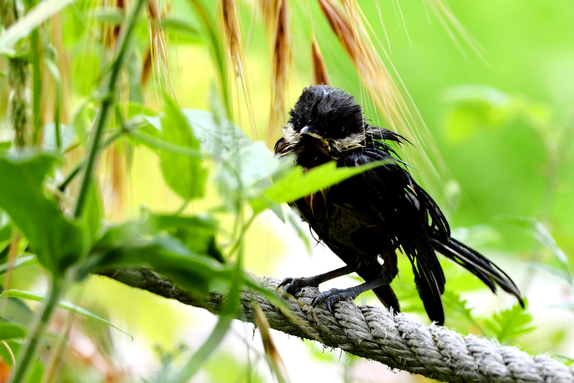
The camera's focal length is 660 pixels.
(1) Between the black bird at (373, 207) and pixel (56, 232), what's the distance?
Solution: 0.120 m
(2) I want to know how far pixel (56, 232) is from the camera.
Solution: 0.137 m
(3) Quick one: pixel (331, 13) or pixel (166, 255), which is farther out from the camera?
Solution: pixel (331, 13)
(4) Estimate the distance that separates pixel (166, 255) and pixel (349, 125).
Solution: 0.120 m
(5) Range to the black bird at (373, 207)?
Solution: 0.228 m
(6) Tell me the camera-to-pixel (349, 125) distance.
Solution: 0.242 m
